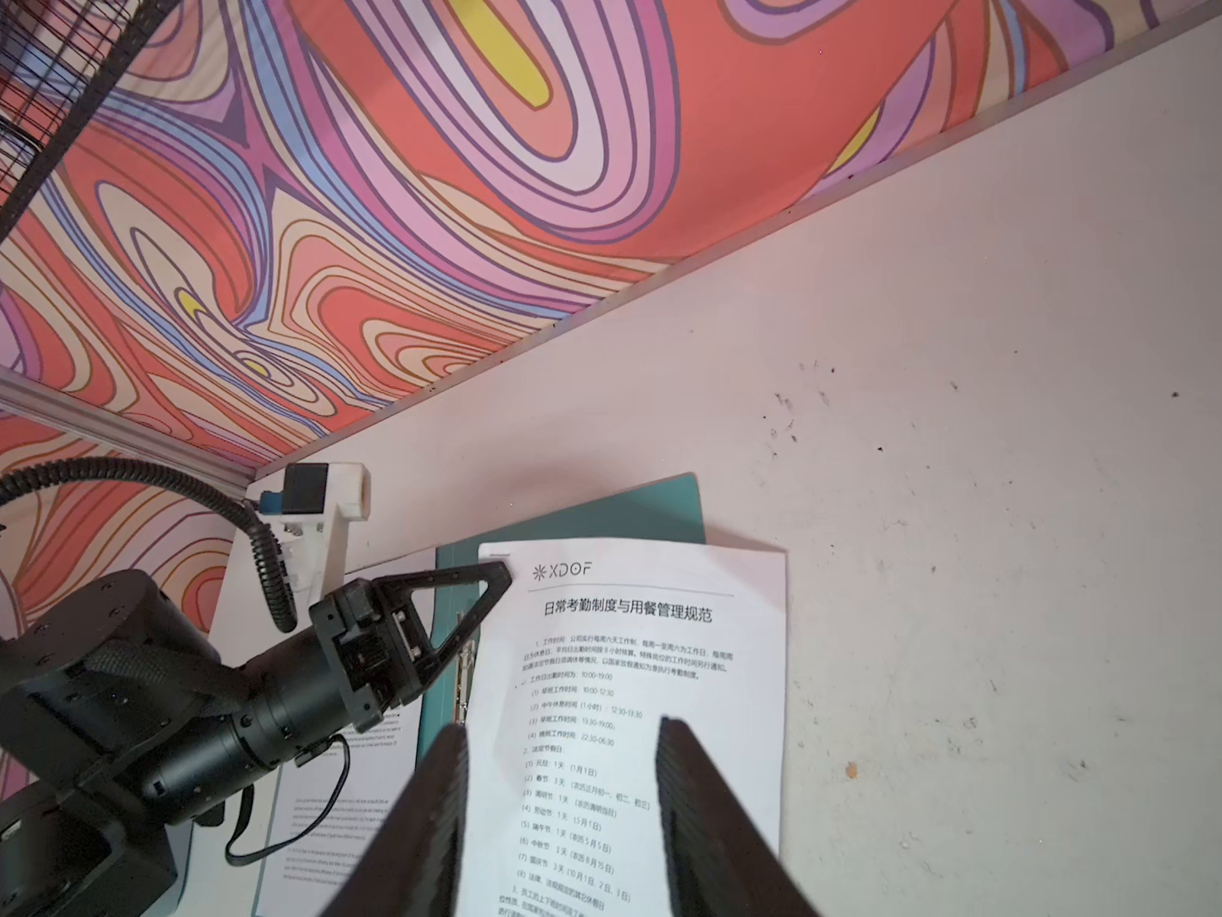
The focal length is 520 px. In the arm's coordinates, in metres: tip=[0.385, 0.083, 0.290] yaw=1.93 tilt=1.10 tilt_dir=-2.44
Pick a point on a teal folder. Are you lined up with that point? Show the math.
Teal folder: at (656, 510)
Where the gripper would land, going straight down: (815, 765)
Error right in the picture: about -0.076 m
Error up in the picture: about 0.167 m
Picture right, in the arm's axes = (cos(yaw), sin(yaw)) = (cos(1.93), sin(1.93)) = (-0.352, 0.936)
Picture up, in the arm's axes = (-sin(yaw), cos(yaw)) = (-0.936, -0.352)
Move = error right * picture right + error up * picture up = -0.076 * (-0.352, 0.936) + 0.167 * (-0.936, -0.352) = (-0.130, -0.130) m
Target = tip + move = (0.385, 0.083) + (-0.130, -0.130) = (0.255, -0.047) m
Length of the move = sqrt((-0.130)^2 + (-0.130)^2) = 0.184 m
Lined up (within 0.02 m)? 0.184 >= 0.02, so no
